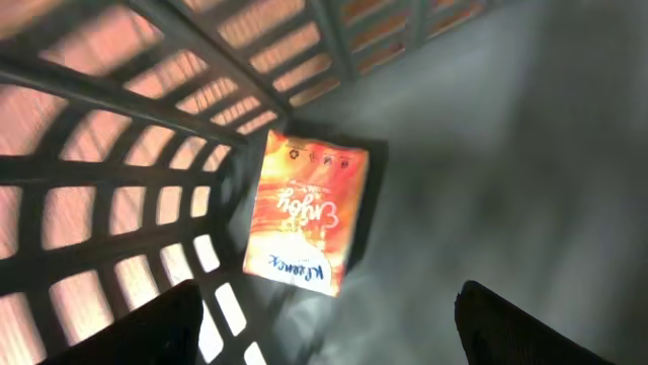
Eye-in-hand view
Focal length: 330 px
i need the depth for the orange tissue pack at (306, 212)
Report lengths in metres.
0.162
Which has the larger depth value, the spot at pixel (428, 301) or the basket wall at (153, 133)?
spot at pixel (428, 301)
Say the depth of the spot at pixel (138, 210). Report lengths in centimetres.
14.0
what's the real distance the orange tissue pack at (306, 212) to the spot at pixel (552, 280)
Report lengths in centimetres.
13.7
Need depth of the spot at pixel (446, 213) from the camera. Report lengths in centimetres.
18.1
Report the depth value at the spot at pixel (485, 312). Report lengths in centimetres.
7.8
